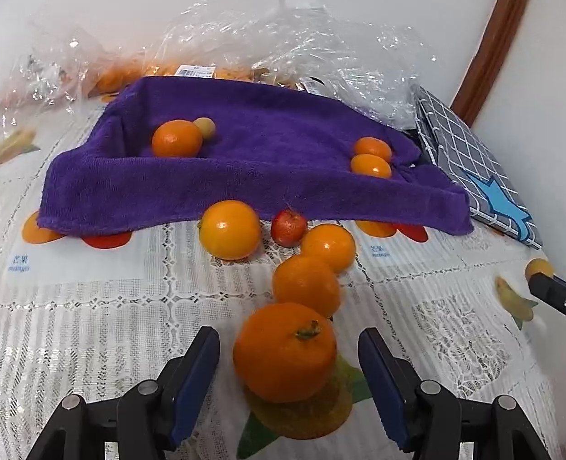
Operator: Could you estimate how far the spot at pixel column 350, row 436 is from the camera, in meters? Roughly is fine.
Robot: about 0.10m
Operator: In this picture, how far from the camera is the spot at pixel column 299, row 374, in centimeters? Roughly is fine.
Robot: about 9cm
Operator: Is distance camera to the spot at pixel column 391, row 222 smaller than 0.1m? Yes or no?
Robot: no
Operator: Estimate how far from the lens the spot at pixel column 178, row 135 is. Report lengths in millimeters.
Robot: about 191mm
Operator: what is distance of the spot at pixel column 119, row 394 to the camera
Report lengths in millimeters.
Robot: about 86mm
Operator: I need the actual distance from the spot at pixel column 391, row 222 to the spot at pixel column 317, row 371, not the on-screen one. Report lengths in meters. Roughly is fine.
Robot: about 0.17m
